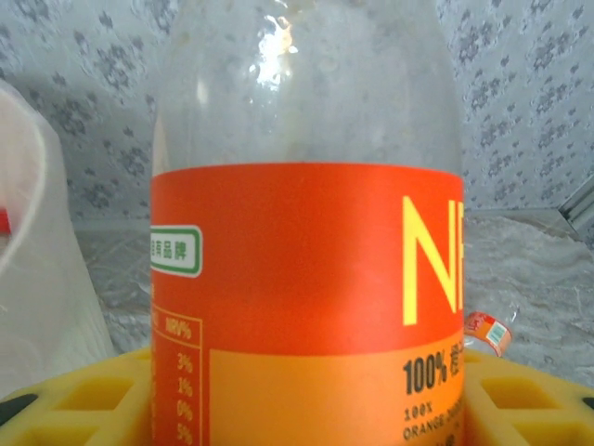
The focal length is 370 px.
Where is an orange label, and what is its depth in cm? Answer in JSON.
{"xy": [308, 315], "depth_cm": 4.9}
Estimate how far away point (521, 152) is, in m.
0.608
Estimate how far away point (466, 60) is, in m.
0.453
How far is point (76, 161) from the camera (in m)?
0.460
